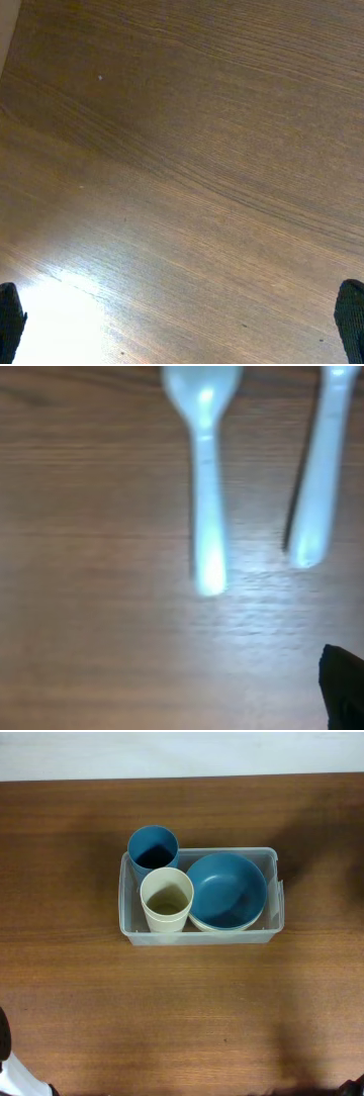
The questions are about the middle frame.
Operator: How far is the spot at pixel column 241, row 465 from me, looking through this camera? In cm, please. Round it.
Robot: Around 18 centimeters.
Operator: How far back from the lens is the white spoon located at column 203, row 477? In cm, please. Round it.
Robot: Around 18 centimeters.
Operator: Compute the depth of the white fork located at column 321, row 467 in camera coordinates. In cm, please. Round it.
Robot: Around 18 centimeters.
